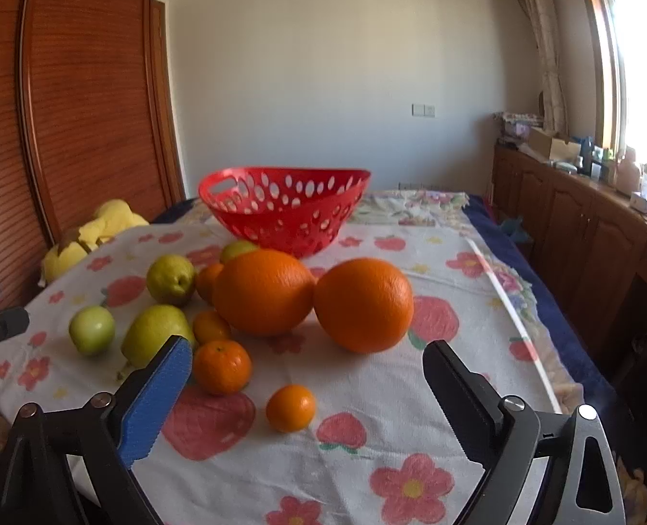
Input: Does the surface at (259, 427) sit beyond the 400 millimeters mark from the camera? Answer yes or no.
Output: no
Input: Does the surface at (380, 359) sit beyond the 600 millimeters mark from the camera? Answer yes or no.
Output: no
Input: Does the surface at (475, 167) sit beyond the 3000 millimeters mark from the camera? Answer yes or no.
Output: no
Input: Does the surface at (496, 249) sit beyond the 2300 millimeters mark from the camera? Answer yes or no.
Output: no
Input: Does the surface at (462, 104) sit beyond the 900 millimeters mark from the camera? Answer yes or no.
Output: yes
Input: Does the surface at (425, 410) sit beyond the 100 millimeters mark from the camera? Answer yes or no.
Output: yes
